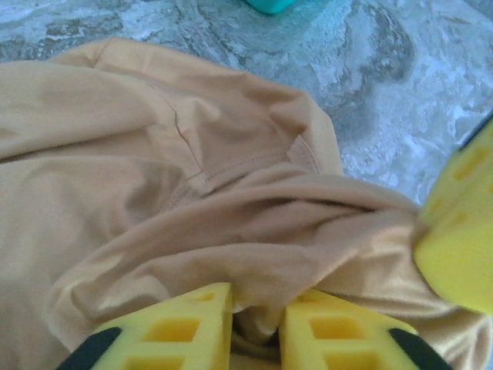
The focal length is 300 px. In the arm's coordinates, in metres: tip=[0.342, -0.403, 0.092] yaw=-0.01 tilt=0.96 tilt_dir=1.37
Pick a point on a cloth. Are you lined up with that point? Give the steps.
Cloth: at (165, 173)
Spot straight below the gripper: (254, 299)
Error right in the image ≈ -0.036 m
Error up in the image ≈ 0.068 m
Image right, in the arm's axes = (cos(yaw), sin(yaw)) = (cos(-0.01), sin(-0.01)) = (1.000, -0.010)
Image up, in the arm's axes = (-sin(yaw), cos(yaw)) = (0.010, 1.000)
Move = error right × image right + error up × image up = -0.036 × (1.000, -0.010) + 0.068 × (0.010, 1.000) = (-0.035, 0.068) m
New position = tip + move = (0.342, -0.403) + (-0.035, 0.068) = (0.307, -0.335) m
Distance to move = √((-0.035)² + 0.068²) = 0.076 m
Lined up (within 0.02 m)? 0.076 ≥ 0.02, so no
